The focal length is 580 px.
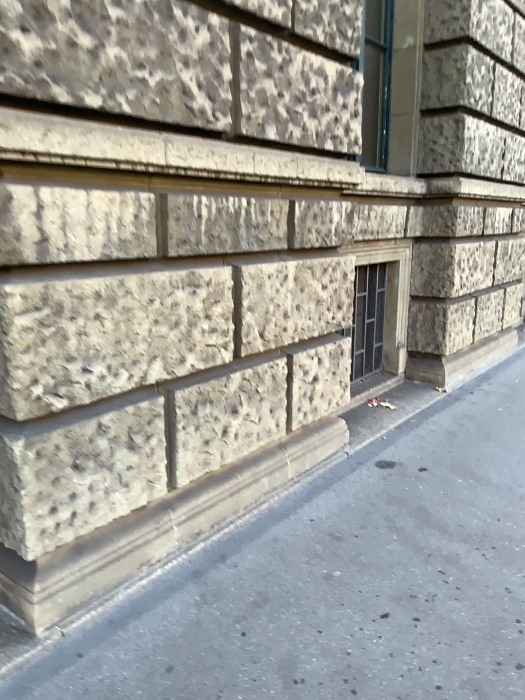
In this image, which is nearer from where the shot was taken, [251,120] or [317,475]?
[251,120]

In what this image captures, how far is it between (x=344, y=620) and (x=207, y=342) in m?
1.27

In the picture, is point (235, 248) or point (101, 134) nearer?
point (101, 134)

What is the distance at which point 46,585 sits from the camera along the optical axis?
2094mm

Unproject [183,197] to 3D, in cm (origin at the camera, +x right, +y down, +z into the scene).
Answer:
(-32, -60, 238)

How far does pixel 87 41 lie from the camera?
190cm

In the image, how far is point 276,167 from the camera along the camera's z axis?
9.15ft

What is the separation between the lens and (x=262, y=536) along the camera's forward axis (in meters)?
2.73

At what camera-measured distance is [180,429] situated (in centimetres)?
254

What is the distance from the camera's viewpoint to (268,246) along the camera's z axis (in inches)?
113

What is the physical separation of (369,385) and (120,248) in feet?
9.99

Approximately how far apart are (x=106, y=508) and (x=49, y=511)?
10.0 inches

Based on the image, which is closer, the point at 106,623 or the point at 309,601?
the point at 106,623

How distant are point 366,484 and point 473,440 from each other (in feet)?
3.31

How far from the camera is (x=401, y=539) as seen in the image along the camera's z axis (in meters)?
2.74

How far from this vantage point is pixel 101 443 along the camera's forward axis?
2.19 meters

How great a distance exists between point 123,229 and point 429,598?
6.17 ft

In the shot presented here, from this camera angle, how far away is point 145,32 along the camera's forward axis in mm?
2078

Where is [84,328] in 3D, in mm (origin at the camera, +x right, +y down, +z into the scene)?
(-626, -50, 2045)

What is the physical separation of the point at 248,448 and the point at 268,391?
12.3 inches

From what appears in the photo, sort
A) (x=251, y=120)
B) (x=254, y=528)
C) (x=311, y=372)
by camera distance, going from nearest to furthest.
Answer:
(x=251, y=120) → (x=254, y=528) → (x=311, y=372)

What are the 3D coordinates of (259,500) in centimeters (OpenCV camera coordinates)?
(-1, 83, 303)

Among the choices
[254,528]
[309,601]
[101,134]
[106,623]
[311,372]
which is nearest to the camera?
[101,134]
